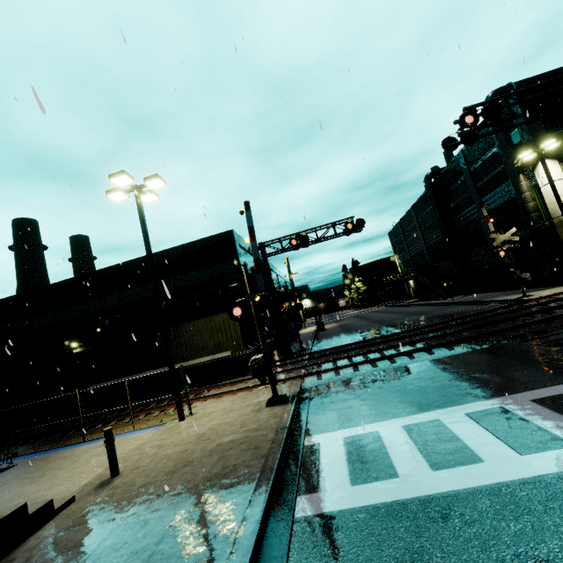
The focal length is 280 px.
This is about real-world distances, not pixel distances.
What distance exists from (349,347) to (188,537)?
1569cm

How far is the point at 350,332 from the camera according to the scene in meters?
28.6

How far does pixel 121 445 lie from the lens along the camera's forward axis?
10.0 m

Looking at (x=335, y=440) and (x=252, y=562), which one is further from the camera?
(x=335, y=440)

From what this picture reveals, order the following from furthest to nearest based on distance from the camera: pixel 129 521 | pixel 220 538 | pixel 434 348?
pixel 434 348
pixel 129 521
pixel 220 538

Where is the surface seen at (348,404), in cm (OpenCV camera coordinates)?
(212, 386, 885)

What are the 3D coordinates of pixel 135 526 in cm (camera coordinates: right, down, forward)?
(-254, 425, 488)

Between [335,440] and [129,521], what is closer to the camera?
[129,521]

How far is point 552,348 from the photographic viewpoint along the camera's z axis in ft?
30.0

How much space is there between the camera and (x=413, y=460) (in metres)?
5.18

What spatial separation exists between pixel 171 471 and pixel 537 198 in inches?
1144

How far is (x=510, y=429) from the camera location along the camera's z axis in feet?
17.5

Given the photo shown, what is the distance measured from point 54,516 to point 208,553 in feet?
14.7

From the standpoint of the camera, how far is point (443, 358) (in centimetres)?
1117

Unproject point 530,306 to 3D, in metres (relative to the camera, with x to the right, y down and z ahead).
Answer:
(13.82, 1.39, 15.66)

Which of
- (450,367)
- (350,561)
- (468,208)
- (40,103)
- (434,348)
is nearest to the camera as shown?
(40,103)

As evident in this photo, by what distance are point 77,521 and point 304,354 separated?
14712 millimetres

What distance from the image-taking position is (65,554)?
15.1 feet

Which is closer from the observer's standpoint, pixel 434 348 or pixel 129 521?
pixel 129 521

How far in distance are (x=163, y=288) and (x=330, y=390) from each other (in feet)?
59.0

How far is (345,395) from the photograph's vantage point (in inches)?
385

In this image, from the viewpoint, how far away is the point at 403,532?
12.1 ft

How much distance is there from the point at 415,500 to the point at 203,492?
3785 millimetres
